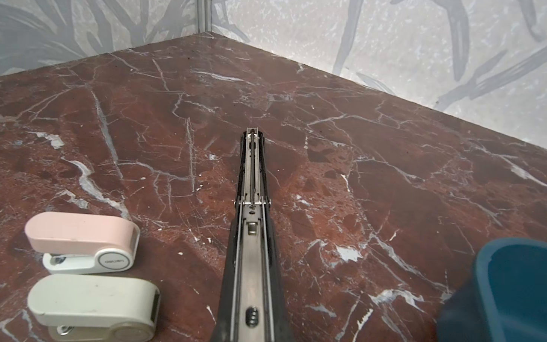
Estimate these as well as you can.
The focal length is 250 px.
measured depth of the surface at column 203, row 321	0.164 meters
measured depth of the surface at column 64, row 136	0.283 meters
measured depth of the surface at column 528, row 74	0.434 meters
measured depth of the surface at column 306, row 65	0.568 meters
measured depth of the surface at column 362, row 244	0.235 meters
measured depth of the surface at column 270, row 114	0.388 meters
